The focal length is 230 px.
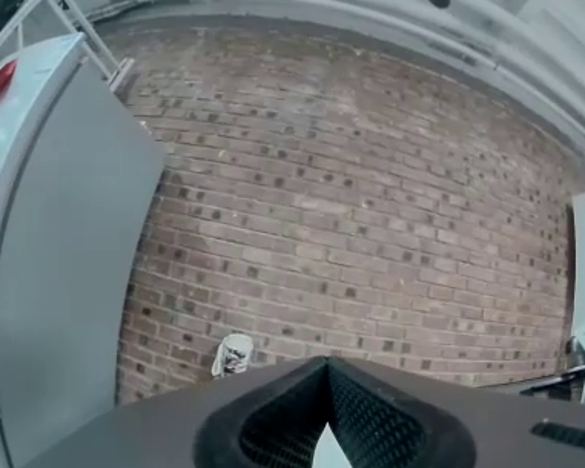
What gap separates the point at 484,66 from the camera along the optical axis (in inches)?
37.03

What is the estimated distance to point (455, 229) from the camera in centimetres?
82.0

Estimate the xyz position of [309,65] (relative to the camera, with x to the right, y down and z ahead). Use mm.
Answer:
(63, -815, 984)

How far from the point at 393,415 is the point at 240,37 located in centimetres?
151.2

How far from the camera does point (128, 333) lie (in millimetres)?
761

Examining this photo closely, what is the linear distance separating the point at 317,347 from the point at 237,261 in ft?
1.350

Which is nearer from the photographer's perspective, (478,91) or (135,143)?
(135,143)

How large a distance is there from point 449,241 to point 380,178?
1.261 feet

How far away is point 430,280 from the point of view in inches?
30.83

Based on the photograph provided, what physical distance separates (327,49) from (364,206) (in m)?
0.866

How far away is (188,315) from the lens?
77.5 cm

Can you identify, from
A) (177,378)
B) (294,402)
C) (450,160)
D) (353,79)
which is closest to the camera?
(294,402)

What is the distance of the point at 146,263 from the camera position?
2.670ft

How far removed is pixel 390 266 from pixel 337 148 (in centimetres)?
51.0

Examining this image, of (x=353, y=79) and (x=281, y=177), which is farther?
(x=353, y=79)

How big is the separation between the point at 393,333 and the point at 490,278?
51.5cm

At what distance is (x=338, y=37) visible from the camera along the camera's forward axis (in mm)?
1036

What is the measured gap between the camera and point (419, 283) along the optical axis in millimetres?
782

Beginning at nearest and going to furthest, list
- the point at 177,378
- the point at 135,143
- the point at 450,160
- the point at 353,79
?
the point at 135,143, the point at 177,378, the point at 450,160, the point at 353,79

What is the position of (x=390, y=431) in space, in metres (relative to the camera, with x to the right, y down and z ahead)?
(0.031, 0.065, 0.057)

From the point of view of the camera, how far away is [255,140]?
901mm

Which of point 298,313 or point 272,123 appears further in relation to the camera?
point 272,123

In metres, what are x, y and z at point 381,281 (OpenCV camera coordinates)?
(0.321, 0.173, 0.787)
